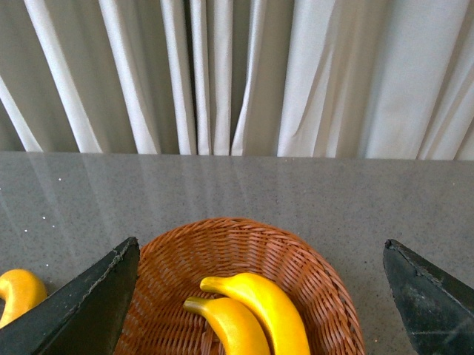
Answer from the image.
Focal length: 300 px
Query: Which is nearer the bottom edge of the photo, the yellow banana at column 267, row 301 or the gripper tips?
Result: The yellow banana at column 267, row 301
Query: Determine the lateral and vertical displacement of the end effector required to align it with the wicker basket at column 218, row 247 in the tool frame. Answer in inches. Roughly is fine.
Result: 1 inch left / 7 inches down
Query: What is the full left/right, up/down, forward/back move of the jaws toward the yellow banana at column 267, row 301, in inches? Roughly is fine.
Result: 1 inch to the right / 7 inches down / 4 inches forward
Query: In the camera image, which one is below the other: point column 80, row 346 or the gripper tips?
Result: Point column 80, row 346
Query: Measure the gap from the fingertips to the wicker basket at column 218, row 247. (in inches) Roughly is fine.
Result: About 11 inches
